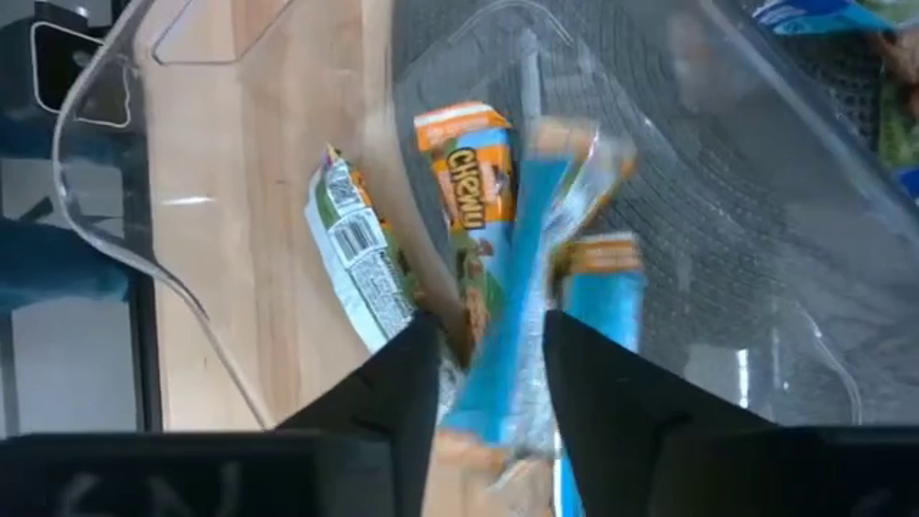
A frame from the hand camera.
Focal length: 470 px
<question>quick check: the green-and-white bar seen at column 359, row 252 left or right of the tool tip</question>
<answer>left</answer>
<question>If the end effector travels 0.06 m straight along where it's pointed, does it stop short of the orange-brown bar seen at column 464, row 181? Yes or no?</question>
<answer>yes</answer>
<question>Is the gripper lined up with the orange-brown bar seen at column 464, row 181 to within 0.0083 m? Yes or no?</question>
<answer>no</answer>
<question>Operator check: the blurred blue bar seen at column 519, row 287 left or right of TCP?</question>
<answer>right</answer>
<question>Along the direction of approach, how far does the green-and-white bar seen at column 359, row 252 lie ahead of the tips?</question>
<answer>0.090 m</answer>
<question>Would the blurred blue bar seen at column 519, row 287 remain out ahead of the end effector after it moves 0.1 m forward? Yes or no?</question>
<answer>no</answer>
